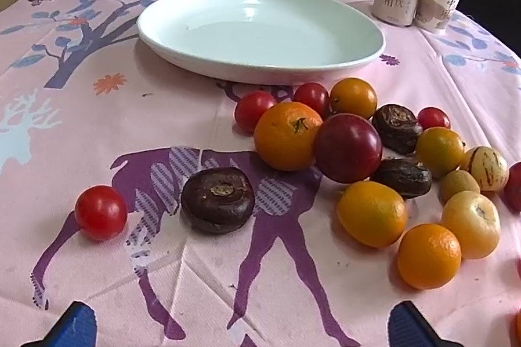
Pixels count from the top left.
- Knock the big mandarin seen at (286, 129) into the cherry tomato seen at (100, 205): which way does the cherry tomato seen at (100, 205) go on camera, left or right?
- left
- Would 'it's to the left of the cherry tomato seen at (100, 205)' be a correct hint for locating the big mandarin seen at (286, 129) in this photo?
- no
